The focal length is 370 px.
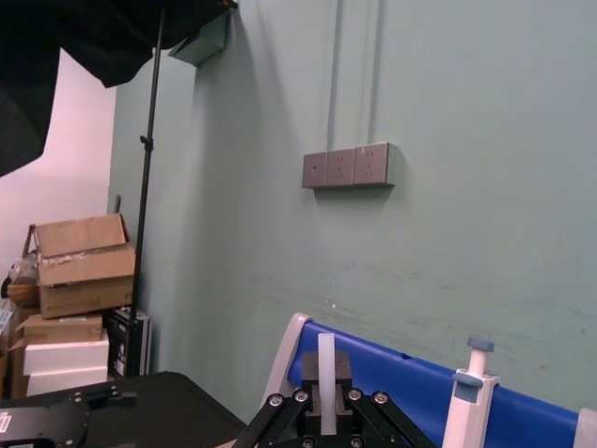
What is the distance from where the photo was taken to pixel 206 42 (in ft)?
4.585

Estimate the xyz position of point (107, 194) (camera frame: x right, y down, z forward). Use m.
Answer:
(-1.322, -0.205, 2.566)

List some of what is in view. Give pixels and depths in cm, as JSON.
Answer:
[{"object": "stirring rod", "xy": [327, 360], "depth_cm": 15.5}]

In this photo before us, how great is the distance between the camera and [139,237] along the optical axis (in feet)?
4.043

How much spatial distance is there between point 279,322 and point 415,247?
490 millimetres

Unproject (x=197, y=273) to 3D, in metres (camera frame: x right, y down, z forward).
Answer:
(-0.400, 0.196, 1.470)

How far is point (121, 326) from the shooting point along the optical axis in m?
1.724

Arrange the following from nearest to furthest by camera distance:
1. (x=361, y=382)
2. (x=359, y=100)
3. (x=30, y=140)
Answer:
(x=361, y=382), (x=359, y=100), (x=30, y=140)

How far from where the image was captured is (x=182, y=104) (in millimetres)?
1688

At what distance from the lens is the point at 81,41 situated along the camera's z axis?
110.4 cm

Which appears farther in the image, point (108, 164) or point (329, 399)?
point (108, 164)

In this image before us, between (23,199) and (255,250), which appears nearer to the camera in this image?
(255,250)

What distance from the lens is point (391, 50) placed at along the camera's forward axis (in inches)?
32.71

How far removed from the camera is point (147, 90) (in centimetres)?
210.6

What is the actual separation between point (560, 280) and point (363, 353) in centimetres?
39.8

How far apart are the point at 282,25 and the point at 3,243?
2181 mm

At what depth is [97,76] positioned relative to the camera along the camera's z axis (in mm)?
1176

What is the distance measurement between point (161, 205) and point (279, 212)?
936 mm
